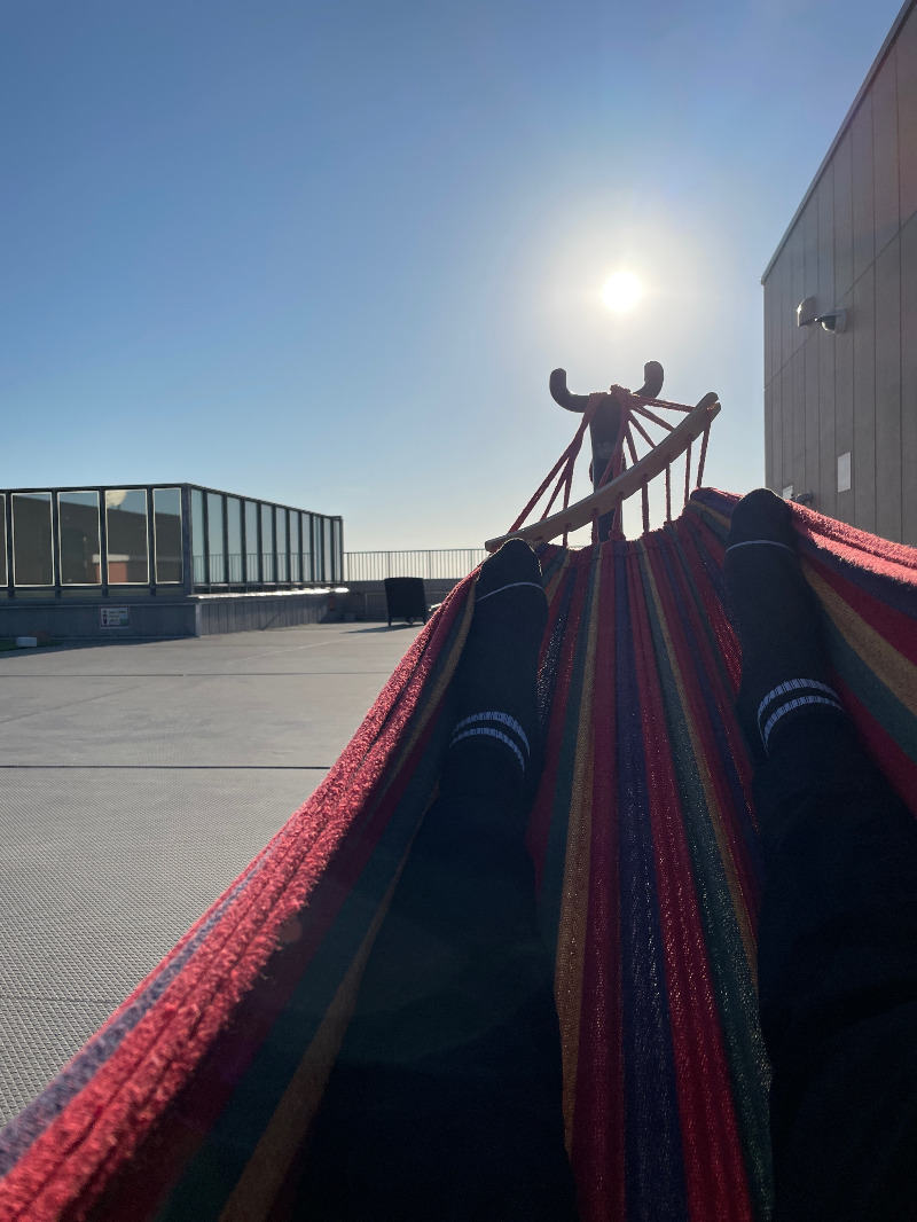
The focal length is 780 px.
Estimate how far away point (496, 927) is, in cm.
52.2
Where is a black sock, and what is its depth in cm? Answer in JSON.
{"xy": [774, 625], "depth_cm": 78.8}
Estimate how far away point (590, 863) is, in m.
0.665
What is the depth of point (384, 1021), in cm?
48.4
